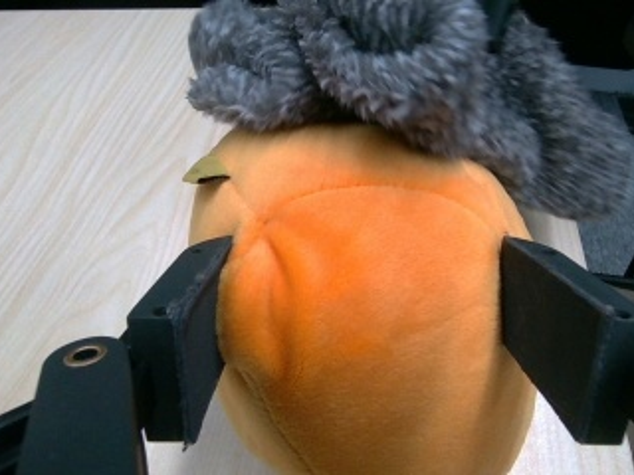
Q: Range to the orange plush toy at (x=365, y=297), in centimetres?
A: Around 8.1 centimetres.
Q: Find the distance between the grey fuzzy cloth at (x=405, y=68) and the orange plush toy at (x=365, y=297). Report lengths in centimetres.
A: Best guess: 5.8 centimetres.
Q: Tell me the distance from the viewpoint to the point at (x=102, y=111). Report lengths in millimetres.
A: Somewhere near 329 millimetres.
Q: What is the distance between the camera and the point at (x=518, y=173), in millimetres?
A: 133 millimetres, roughly.
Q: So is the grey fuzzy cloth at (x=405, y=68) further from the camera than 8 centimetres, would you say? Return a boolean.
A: True
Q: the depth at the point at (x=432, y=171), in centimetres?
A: Around 10.6 centimetres.
